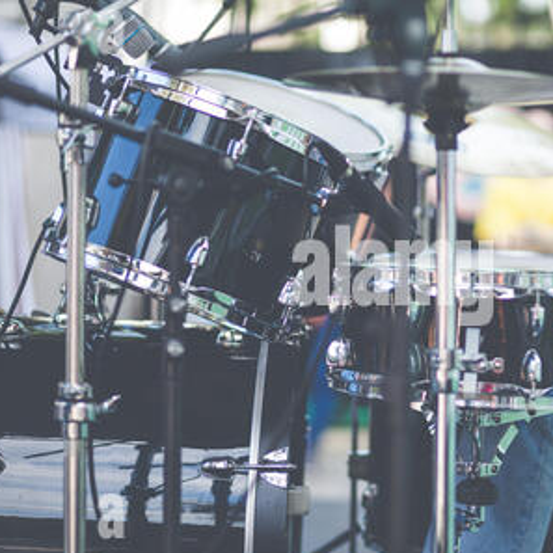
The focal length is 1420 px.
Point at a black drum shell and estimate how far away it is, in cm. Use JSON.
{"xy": [503, 336], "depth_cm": 182.4}
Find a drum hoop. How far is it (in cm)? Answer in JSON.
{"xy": [486, 395], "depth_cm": 180.7}
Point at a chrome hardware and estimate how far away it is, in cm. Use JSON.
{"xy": [241, 468], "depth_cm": 190.0}
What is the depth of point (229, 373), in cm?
192.9
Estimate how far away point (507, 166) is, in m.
2.364
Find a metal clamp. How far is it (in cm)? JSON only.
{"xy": [82, 404], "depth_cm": 166.4}
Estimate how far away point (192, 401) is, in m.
1.921
